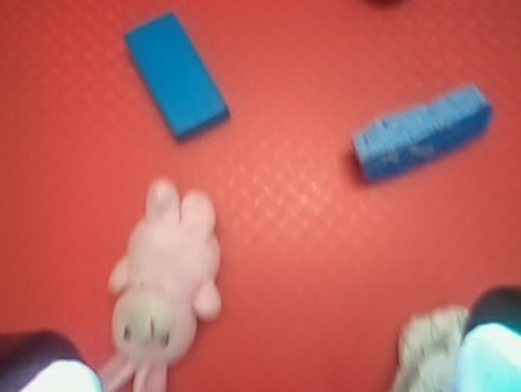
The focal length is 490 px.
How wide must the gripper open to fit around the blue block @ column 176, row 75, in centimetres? The blue block @ column 176, row 75: about 2.9 centimetres.
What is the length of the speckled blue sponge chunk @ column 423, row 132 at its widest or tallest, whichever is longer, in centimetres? It's about 7.0 centimetres long.
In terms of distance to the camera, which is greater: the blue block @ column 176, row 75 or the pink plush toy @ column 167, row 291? The blue block is the farther one.
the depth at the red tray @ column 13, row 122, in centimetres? Roughly 25.0 centimetres from the viewpoint.
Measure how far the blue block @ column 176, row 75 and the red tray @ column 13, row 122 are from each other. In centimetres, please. My estimate is 9.0 centimetres.
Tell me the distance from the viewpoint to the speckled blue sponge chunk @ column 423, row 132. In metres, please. About 0.229 metres.
